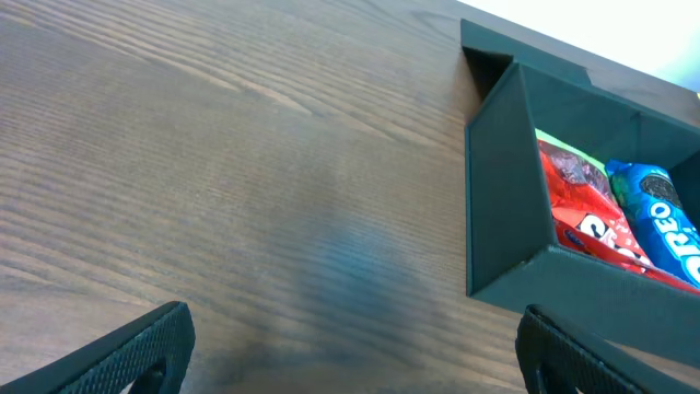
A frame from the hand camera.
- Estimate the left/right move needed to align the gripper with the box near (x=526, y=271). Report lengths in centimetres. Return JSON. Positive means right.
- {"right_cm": 9.9}
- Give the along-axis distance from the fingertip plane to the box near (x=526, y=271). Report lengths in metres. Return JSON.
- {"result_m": 0.092}
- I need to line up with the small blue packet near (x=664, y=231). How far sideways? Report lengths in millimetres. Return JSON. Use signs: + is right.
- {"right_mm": 245}
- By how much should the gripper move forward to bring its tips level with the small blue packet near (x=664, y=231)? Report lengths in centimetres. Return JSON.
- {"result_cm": 16.6}
